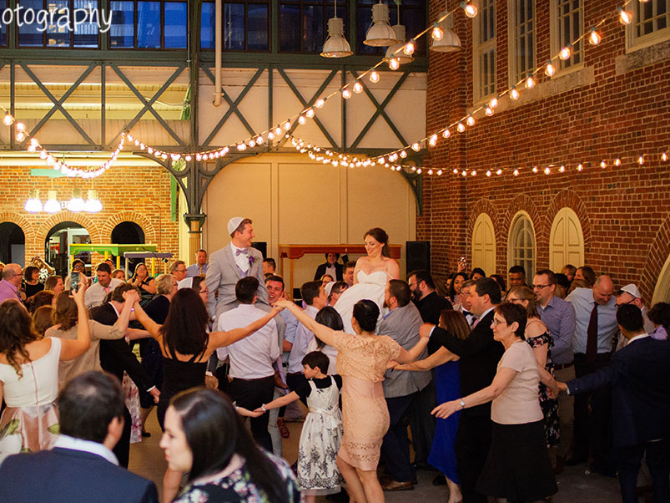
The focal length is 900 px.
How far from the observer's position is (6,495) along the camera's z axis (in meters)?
2.32

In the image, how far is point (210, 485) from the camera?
2.33m

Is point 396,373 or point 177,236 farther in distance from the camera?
point 177,236

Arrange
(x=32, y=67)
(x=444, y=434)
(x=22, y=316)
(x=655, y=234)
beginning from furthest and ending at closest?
(x=32, y=67)
(x=655, y=234)
(x=444, y=434)
(x=22, y=316)

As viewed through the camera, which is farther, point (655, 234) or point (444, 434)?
point (655, 234)

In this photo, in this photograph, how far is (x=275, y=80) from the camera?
1484 centimetres

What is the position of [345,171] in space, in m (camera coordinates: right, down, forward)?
(0.17, -1.38, 15.55)

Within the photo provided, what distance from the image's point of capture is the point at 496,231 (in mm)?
12506

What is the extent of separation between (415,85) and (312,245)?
3202mm

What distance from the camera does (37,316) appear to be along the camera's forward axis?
573 centimetres

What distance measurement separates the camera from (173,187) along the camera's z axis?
60.7 feet

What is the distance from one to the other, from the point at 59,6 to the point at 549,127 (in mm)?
8279

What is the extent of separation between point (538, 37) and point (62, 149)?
24.9 ft

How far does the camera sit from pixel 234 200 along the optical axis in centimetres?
1514

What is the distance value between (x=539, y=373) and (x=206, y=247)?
1063cm

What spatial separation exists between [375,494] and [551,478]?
98cm

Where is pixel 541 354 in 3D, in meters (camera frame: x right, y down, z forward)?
(1.29, 0.65, 5.70)

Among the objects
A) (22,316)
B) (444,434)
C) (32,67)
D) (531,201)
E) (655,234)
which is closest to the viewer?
(22,316)

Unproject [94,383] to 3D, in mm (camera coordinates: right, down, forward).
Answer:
(-656, 361, 2432)

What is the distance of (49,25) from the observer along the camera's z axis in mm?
14414

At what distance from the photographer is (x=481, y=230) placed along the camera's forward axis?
43.2 ft

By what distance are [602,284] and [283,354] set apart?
285 cm

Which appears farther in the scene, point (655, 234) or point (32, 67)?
point (32, 67)
